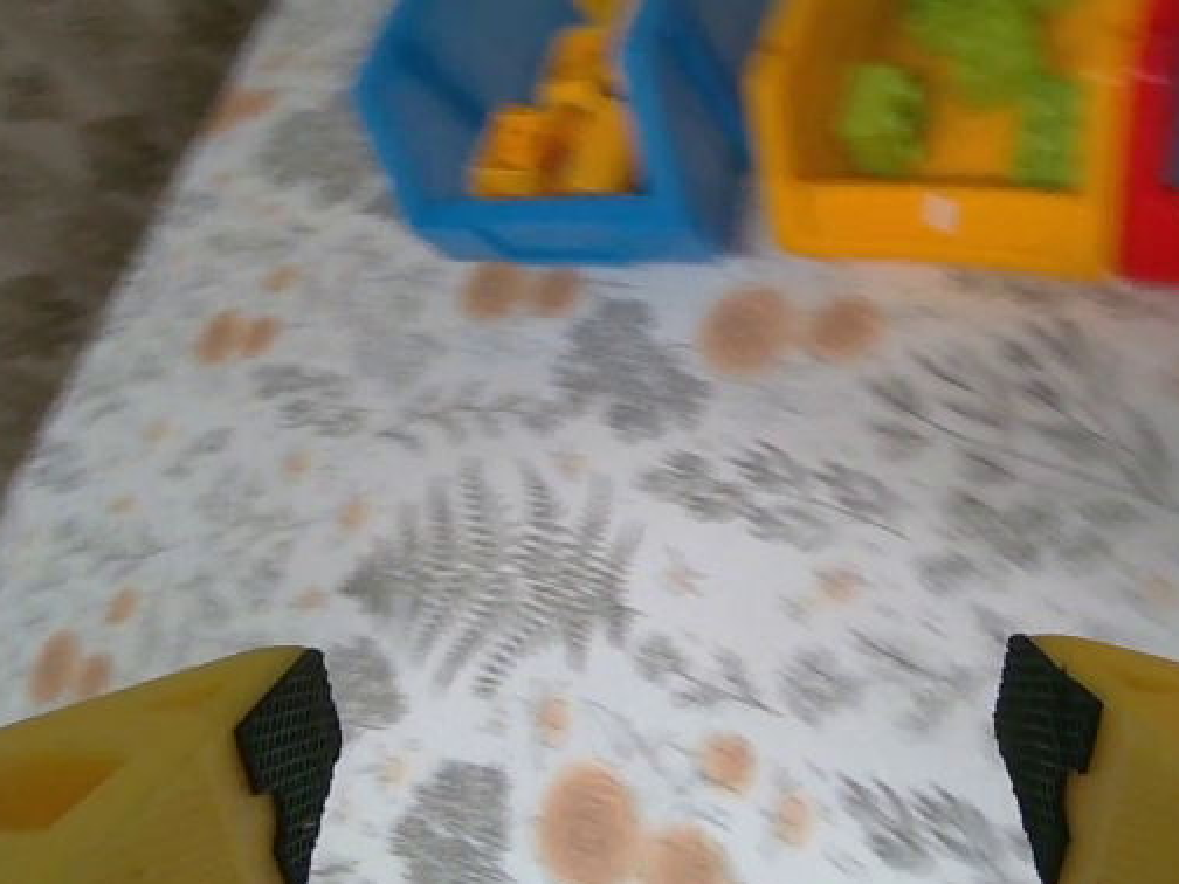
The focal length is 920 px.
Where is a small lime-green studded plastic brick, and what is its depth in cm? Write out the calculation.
Pixel: (878, 125)
Edge pixels: (839, 118), (923, 122)
Size in the image = sqrt((923 - 839)^2 + (122 - 118)^2) = 84 px
Real size: about 3.4 cm
Depth = focal length * real size / size in the image = 920 * 3.4 / 84 = 37.2 cm
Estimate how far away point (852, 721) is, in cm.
29.3
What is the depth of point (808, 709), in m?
0.301
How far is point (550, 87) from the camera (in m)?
0.461
